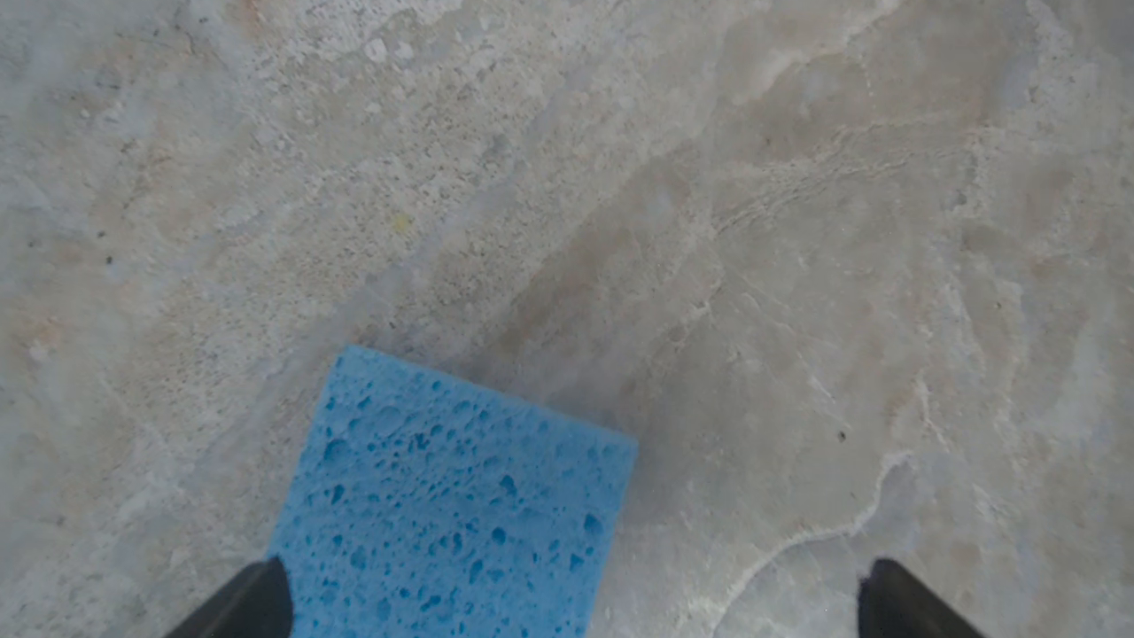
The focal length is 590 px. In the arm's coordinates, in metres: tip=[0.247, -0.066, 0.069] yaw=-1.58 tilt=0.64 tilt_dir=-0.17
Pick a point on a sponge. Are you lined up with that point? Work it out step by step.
Sponge: pixel (441, 535)
Where the gripper would land, going straight down: (544, 519)
Offset right in the picture ≈ -0.024 m
Offset up in the picture ≈ -0.002 m
Picture right, in the arm's axes = (cos(yaw), sin(yaw)) = (cos(-1.58), sin(-1.58)) = (-0.009, -1.000)
Picture up, in the arm's axes = (-sin(yaw), cos(yaw)) = (1.000, -0.009)
Move = offset right · picture right + offset up · picture up = -0.024 · (-0.009, -1.000) + (-0.002) · (1.000, -0.009) = (-0.002, 0.024) m
New position = tip + move = (0.247, -0.066) + (-0.002, 0.024) = (0.245, -0.042) m
Distance to move = √((-0.002)² + 0.024²) = 0.024 m
Lined up (within 0.02 m)? 0.024 ≥ 0.02, so no
